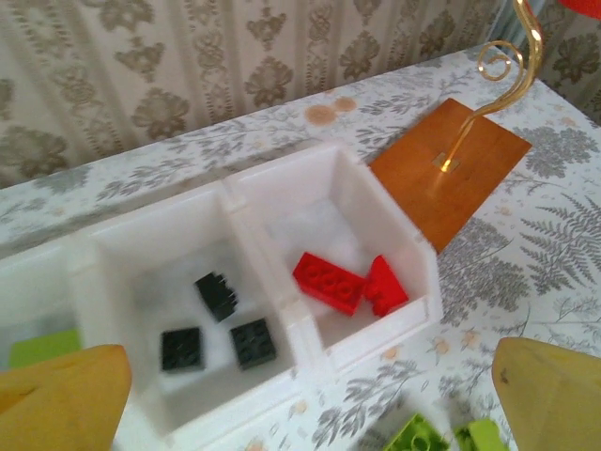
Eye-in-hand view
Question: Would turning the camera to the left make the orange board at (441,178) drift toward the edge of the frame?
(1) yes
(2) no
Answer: 1

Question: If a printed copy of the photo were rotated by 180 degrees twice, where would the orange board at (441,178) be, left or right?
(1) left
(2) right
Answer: 2

